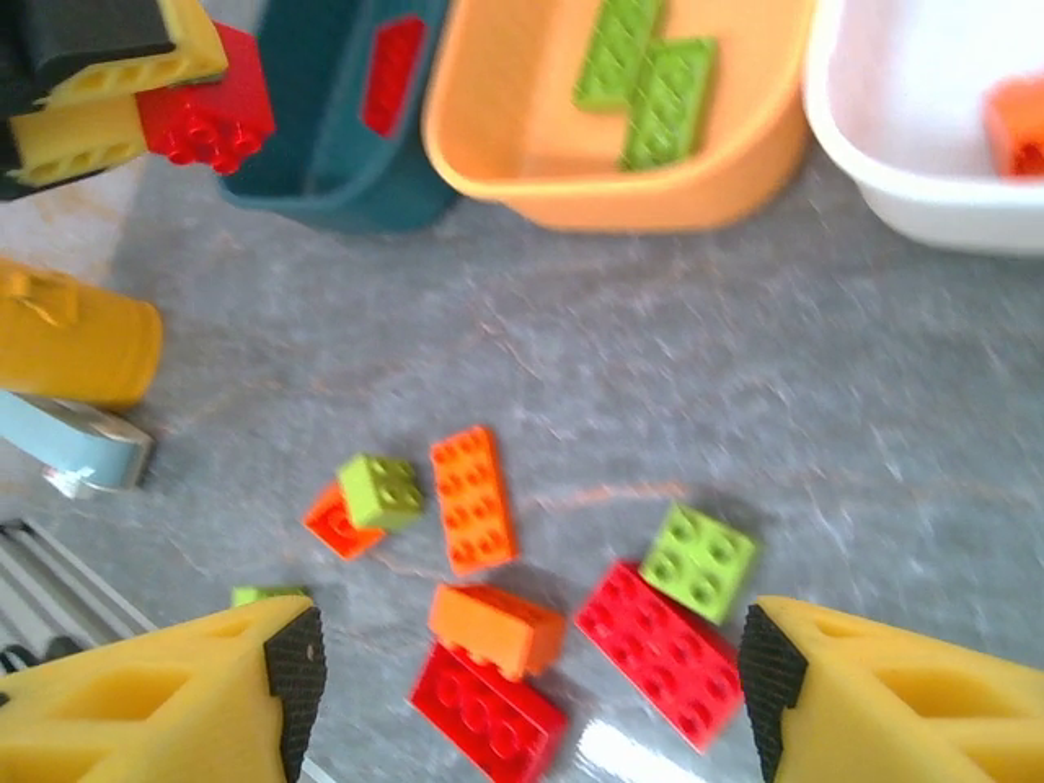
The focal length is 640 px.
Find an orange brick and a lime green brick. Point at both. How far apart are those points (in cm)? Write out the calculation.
Orange brick: at (483, 620), depth ≈ 25.7 cm
Lime green brick: at (697, 563), depth ≈ 22.9 cm
Offset across the image ≈ 8.5 cm
Depth offset = 25.7 - 22.9 = 2.8 cm
Total distance = √(offset across the image² + depth offset²) = √(8.5² + 2.8²) = 8.9 cm
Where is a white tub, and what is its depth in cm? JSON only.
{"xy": [901, 72], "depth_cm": 24.4}
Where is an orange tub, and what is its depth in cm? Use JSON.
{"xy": [509, 139], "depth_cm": 33.2}
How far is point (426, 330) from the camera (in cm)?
35.1
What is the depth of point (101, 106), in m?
0.20
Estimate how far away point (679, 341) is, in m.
0.27
